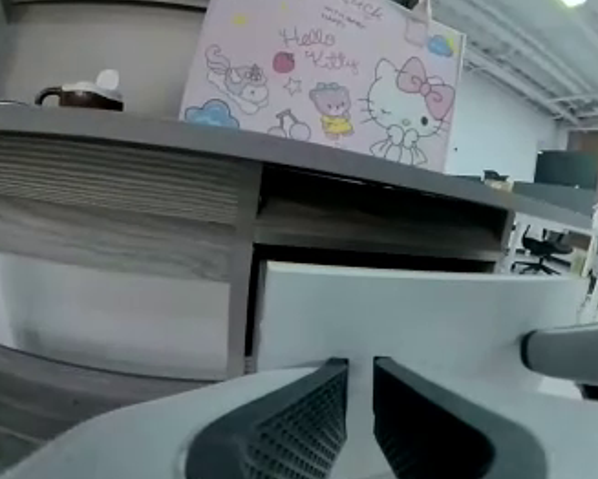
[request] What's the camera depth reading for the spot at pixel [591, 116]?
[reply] 2730 mm
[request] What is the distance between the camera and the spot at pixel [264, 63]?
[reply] 281 mm
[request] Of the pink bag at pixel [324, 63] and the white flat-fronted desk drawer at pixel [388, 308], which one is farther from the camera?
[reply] The pink bag
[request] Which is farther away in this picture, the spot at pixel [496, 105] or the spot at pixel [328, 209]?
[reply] The spot at pixel [496, 105]
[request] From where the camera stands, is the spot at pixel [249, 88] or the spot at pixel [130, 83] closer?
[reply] The spot at pixel [249, 88]
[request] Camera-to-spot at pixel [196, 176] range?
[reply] 150 mm
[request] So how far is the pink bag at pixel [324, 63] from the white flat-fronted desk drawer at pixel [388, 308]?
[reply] 302 mm
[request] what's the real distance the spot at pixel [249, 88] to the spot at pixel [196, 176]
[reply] 189 mm
